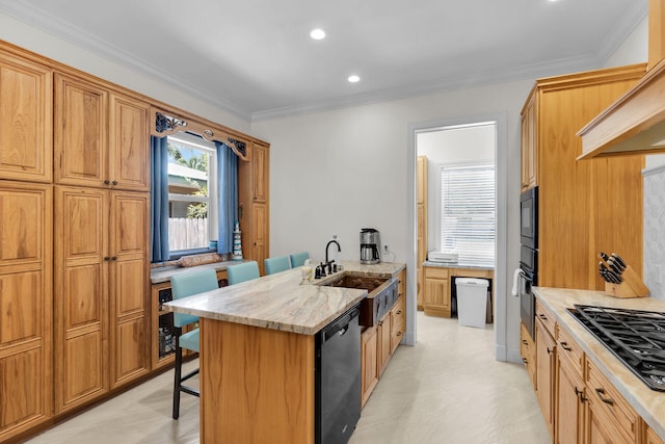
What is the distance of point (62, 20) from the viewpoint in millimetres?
2359

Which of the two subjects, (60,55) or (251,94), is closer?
(60,55)

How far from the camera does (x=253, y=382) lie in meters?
1.66

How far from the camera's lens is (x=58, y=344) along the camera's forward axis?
2184 millimetres

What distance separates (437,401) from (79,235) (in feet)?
9.91

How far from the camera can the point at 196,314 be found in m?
1.73

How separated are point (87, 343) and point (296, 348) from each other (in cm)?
185

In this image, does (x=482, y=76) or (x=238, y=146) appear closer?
(x=482, y=76)

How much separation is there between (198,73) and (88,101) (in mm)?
1170

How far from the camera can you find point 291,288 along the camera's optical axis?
232cm

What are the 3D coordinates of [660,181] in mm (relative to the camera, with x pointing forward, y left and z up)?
(1890, -1960, 242)

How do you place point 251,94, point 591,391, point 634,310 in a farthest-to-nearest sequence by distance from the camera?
point 251,94 > point 634,310 > point 591,391

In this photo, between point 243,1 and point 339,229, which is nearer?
point 243,1

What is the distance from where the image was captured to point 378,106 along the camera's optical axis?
381 cm

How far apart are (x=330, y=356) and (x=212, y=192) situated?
3044 millimetres

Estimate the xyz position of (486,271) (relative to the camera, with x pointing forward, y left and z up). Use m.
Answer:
(4.42, -2.16, -0.70)

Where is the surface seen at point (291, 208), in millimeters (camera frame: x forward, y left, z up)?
(4324, 561, 185)

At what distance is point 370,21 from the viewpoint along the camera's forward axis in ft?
7.91

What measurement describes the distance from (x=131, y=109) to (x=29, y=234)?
1.23m

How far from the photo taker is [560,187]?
2.27 meters

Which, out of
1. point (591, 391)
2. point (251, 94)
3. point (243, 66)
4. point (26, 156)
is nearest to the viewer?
point (591, 391)

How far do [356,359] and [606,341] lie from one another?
4.30 ft

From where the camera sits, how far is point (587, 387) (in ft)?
4.39
